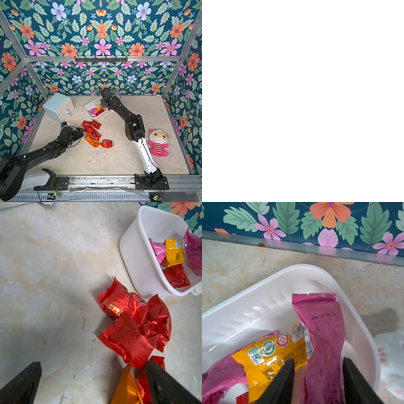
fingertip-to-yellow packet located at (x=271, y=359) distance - 0.06 m.
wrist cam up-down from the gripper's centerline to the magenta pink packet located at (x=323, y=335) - Up: 0.02 m.
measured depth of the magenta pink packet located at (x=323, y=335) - 0.10 m.
